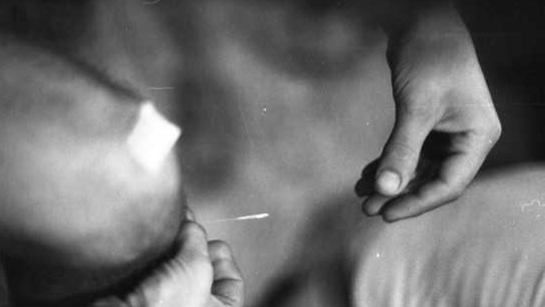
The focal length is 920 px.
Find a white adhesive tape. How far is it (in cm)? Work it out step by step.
Location: (151, 138)
Opposite edges: (148, 169), (153, 105)
Span in pixels = sqrt((153 - 148)^2 + (169 - 105)^2) = 64 px
Actual span: about 5.0 cm
Depth = focal length * actual span / span in pixels = 920 * 5.0 / 64 = 71.9 cm
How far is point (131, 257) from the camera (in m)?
0.714
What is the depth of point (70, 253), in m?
0.696
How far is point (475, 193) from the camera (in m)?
0.790
